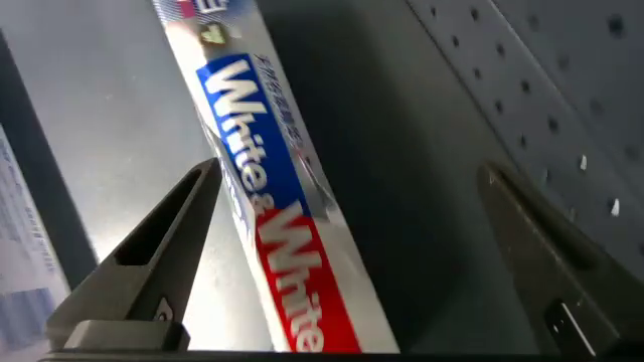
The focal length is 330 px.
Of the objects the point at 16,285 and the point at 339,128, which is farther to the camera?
the point at 339,128

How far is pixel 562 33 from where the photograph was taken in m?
0.177

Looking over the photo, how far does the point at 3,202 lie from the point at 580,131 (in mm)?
300

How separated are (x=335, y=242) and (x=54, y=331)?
0.091m

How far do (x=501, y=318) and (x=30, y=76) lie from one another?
0.324 metres

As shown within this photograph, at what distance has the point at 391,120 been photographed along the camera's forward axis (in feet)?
0.743

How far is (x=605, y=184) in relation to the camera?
0.188m

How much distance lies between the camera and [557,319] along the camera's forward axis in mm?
79

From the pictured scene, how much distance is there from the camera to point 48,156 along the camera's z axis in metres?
0.186

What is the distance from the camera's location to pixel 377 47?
9.42 inches

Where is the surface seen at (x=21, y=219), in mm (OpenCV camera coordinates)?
(-145, 18, 157)

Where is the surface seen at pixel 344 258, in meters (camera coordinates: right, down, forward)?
(0.008, 0.031, 0.133)

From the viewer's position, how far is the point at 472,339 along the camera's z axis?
0.199 meters

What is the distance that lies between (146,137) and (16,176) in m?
0.064

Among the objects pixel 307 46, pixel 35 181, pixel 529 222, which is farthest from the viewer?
pixel 307 46

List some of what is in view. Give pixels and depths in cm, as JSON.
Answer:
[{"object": "shelf", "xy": [91, 101], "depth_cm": 20.1}]

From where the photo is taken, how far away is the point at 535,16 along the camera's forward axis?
18.4 cm
